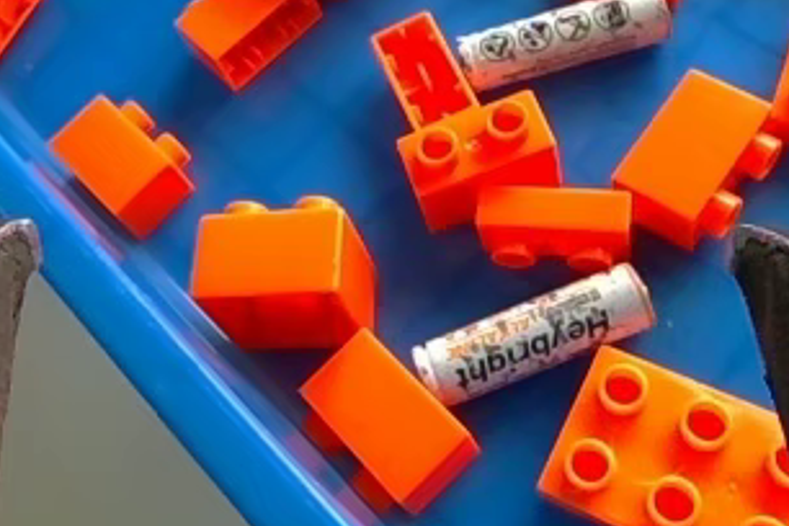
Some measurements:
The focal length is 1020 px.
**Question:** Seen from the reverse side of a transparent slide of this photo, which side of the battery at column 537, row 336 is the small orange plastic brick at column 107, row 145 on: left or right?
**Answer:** right

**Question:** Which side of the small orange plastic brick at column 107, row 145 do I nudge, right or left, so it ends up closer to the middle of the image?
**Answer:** left

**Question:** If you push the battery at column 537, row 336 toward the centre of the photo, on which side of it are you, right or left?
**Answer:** right

